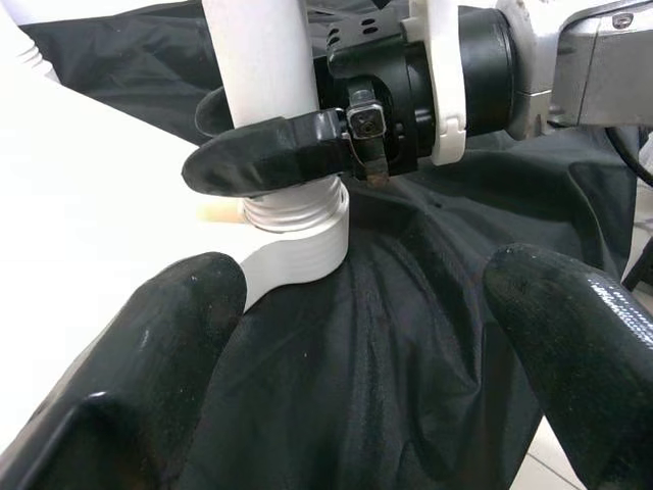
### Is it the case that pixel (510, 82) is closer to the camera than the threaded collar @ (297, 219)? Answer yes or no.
Yes.

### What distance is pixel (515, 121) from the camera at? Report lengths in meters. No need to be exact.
I'd say 0.15 m.

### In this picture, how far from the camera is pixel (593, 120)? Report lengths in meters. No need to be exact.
Around 0.15 m.

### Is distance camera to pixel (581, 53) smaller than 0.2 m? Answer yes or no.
Yes.

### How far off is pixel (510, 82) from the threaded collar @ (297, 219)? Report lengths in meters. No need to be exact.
Just about 0.10 m.

